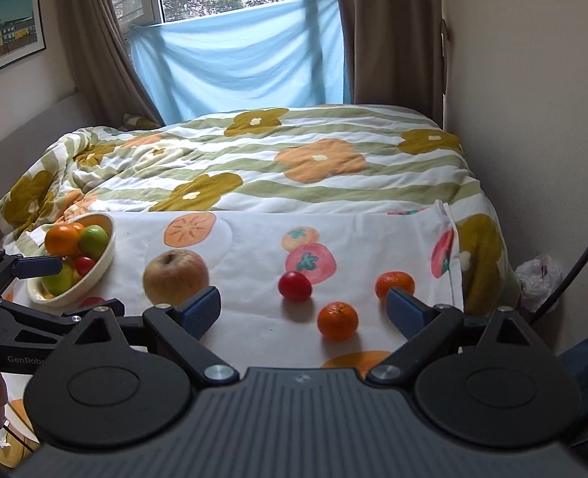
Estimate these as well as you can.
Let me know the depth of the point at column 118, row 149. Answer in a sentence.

Judging by eye, the point at column 118, row 149 is 1.153 meters from the camera.

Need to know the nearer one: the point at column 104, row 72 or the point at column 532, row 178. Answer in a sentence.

In this photo, of the point at column 104, row 72 and the point at column 532, row 178, the one closer to the camera is the point at column 532, row 178.

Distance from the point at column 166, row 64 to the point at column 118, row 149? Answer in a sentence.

Going straight from the point at column 118, row 149 to the point at column 166, row 64 covers 0.672 meters.

